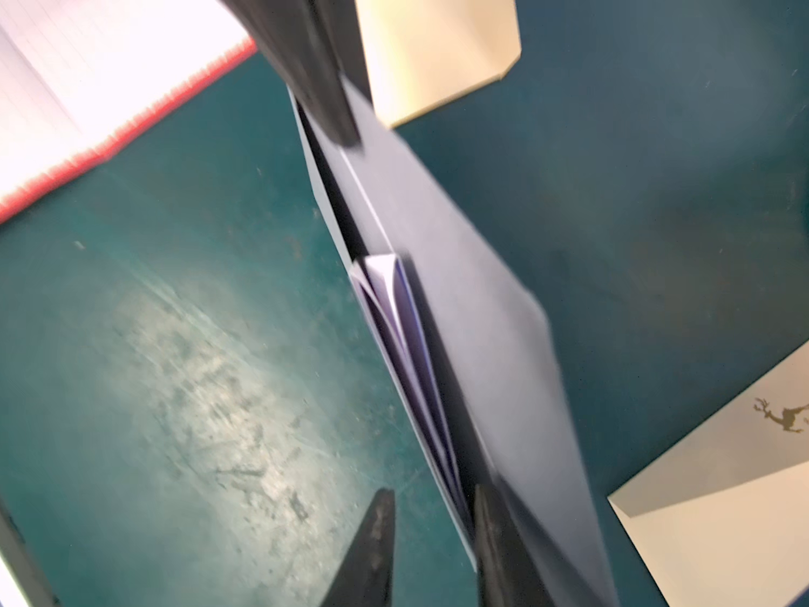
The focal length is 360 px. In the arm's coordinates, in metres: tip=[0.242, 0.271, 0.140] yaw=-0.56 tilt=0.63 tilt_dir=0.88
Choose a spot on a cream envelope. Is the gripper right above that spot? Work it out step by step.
Cream envelope: at (763, 496)
Spot straight below the gripper: (405, 429)
Offset right in the image ≈ 0.234 m
Offset up in the image ≈ -0.040 m
Image right, in the arm's axes = (cos(yaw), sin(yaw)) = (cos(-0.56), sin(-0.56)) = (0.847, -0.531)
Image up, in the arm's axes = (-sin(yaw), cos(yaw)) = (0.531, 0.847)
Move = offset right × image right + offset up × image up = 0.234 × (0.847, -0.531) + (-0.040) × (0.531, 0.847) = (0.177, -0.158) m
Target = tip + move = (0.242, 0.271) + (0.177, -0.158) = (0.419, 0.113) m
Distance to move = √(0.177² + (-0.158)²) = 0.237 m
Lined up (within 0.02 m)? 0.237 ≥ 0.02, so no
